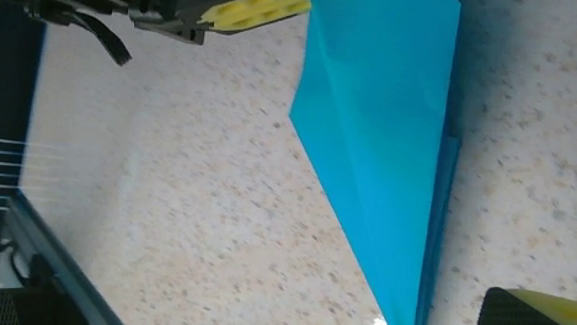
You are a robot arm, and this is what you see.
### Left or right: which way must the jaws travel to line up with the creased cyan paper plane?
right

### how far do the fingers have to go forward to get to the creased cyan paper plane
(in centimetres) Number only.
10.0

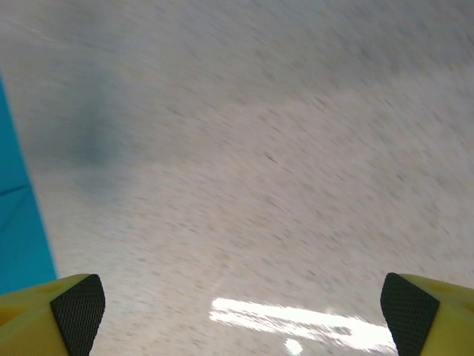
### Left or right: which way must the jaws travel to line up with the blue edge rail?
left

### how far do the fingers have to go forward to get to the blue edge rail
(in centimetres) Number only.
10.2

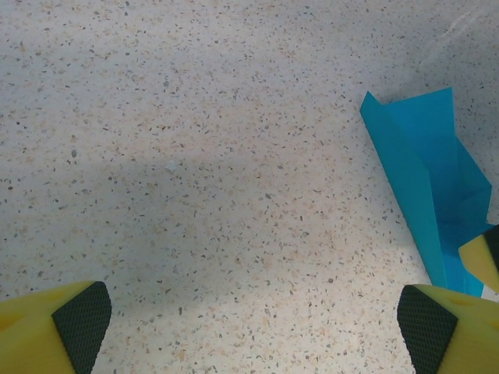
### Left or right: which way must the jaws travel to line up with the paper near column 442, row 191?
right

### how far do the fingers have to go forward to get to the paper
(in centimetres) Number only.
16.8

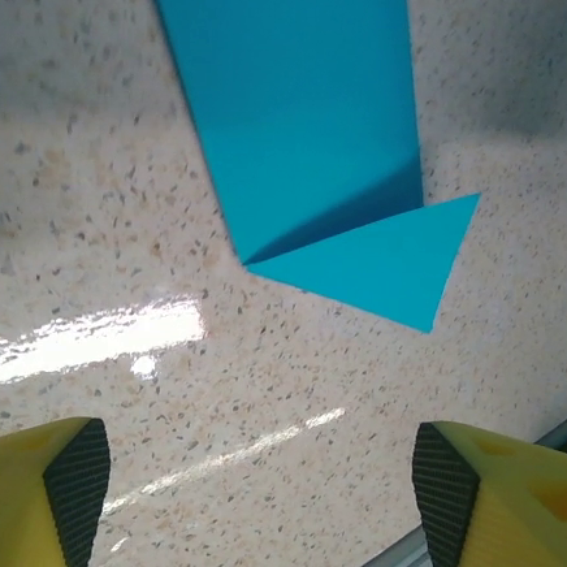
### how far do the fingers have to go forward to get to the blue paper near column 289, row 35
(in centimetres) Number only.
10.1

